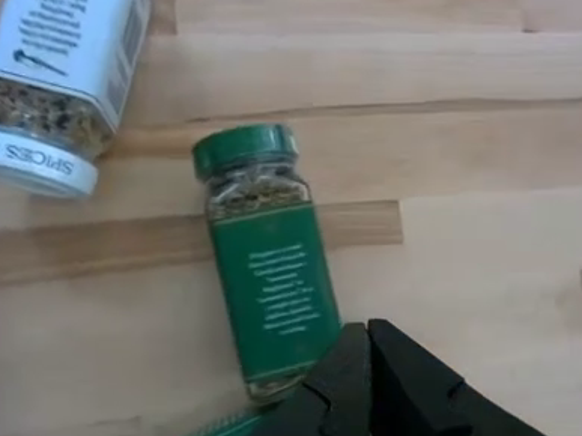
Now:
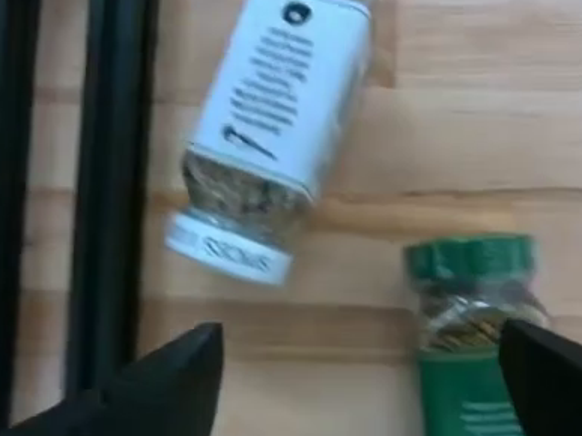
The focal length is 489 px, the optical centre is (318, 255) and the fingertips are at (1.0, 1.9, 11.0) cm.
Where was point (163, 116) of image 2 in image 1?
out of view
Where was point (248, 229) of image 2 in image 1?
[50, 140]
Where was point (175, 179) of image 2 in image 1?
out of view
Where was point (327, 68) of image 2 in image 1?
out of view
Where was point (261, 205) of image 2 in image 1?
[59, 121]
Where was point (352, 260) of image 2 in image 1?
[155, 179]
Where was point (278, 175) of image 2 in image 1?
[70, 88]
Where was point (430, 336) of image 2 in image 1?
[219, 212]
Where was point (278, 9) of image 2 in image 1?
out of view
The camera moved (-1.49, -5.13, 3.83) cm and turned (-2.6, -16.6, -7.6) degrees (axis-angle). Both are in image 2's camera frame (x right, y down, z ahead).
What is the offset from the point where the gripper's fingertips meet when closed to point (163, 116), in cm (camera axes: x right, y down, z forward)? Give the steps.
Match in image 1: out of view, so can't triangulate
Depth ≈ 19.7 cm
Right of the camera = (x − centre x) × depth / focal length = (163 − 318) × 19.7 / 489 = -6.2 cm
Down from the camera = (y − centre y) × depth / focal length = (116 − 255) × 19.7 / 489 = -5.6 cm
Offset = (right, down, depth) − fingertips = (-6.2, -5.6, 19.7) − (1.0, 1.9, 11.0) = (-7.2, -7.5, 8.7) cm
Would the fingertips close on that exact spot? no
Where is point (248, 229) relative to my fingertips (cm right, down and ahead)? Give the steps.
Match in image 1: (50, 140)
Lens distortion: small
Without the rotation = (50, 140) rotated by (2.6, 16.6, 7.6) degrees = (227, 106)
Shift in y = 106 − 229 = -123 px
Pixels from centre = 106 − 255 = -149 px
Depth = (focal length × move down − pixels from centre × move ahead) / shift = (489 × (-5.13) − (-149) × 3.83) / (-123) = (-2508.57 − (-570.67)) / (-123) = -1937.9 / (-123) = 15.8 cm
Right of the camera = (x − centre x) × depth / focal length = (248 − 318) × 15.8 / 489 = -2.3 cm
Down from the camera = (y − centre y) × depth / focal length = (229 − 255) × 15.8 / 489 = -0.8 cm
Offset = (right, down, depth) − fingertips = (-2.3, -0.8, 15.8) − (1.0, 1.9, 11.0) = (-3.3, -2.7, 4.8) cm
Would the fingertips close on that exact spot? no
